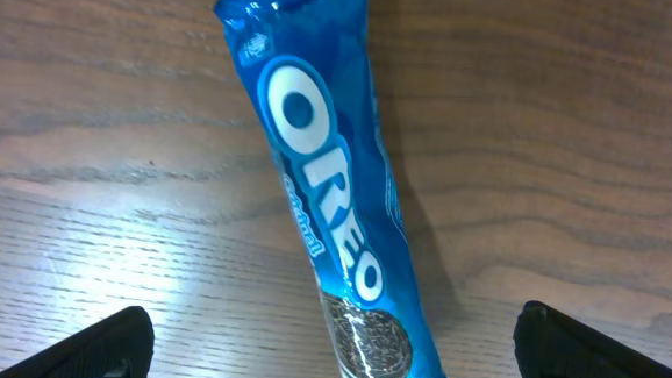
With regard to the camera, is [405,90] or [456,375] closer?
[405,90]

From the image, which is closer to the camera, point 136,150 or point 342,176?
point 342,176

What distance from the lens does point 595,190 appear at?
0.178 m

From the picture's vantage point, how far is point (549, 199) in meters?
0.178

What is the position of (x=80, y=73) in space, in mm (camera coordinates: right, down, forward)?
(-106, -48, 155)

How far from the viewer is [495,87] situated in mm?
166

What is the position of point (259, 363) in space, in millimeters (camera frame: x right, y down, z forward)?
(-38, 87, 186)

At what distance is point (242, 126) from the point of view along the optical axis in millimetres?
163

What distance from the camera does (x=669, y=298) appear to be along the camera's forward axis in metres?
0.192

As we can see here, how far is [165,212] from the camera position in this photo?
0.169 meters

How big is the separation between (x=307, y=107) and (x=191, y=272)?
0.102m

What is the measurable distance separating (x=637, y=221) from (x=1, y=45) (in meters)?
0.293

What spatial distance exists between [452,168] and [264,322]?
0.379 ft

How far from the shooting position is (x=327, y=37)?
4.91 inches

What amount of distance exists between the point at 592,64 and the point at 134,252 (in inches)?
8.77

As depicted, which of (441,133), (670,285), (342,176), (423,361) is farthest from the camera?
(670,285)

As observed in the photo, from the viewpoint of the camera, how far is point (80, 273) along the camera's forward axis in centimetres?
17.2

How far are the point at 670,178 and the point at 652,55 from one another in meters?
0.058

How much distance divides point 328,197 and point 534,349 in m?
0.072

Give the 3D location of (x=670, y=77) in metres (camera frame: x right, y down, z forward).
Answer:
(0.149, -0.050, 0.170)

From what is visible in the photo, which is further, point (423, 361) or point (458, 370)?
point (458, 370)

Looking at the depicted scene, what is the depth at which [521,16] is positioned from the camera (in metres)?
0.161

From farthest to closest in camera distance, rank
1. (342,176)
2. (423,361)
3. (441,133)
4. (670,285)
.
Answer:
1. (670,285)
2. (441,133)
3. (423,361)
4. (342,176)
